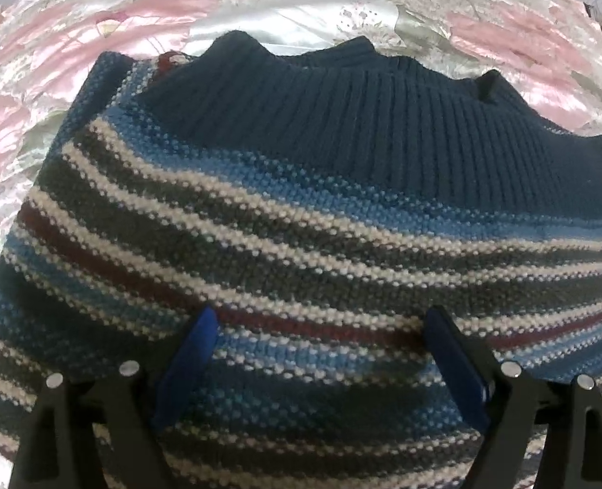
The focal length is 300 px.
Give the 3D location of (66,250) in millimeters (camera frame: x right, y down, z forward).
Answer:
(-107, 3, 104)

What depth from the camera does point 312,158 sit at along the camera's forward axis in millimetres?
136

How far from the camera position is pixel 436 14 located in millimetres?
234

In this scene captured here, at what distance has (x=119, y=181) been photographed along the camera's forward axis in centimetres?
12.4

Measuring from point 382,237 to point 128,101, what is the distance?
0.478 feet

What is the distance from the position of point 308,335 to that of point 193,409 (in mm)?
55

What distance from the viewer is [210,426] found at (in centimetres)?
9.5

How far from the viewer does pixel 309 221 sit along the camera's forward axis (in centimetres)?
12.7

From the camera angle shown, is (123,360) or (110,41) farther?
(110,41)

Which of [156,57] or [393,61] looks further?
[393,61]

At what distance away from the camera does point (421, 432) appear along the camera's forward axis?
3.88 inches

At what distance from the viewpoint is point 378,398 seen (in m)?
0.10

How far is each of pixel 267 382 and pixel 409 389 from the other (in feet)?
0.19

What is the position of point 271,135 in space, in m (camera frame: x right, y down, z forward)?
(-0.015, -0.054, 0.140)

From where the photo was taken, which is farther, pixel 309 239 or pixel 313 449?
pixel 309 239

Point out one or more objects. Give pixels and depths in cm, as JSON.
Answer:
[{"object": "small knitted sweater", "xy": [319, 225], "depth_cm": 12.7}]

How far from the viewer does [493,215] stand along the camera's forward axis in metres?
0.13

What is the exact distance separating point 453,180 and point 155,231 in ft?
0.49
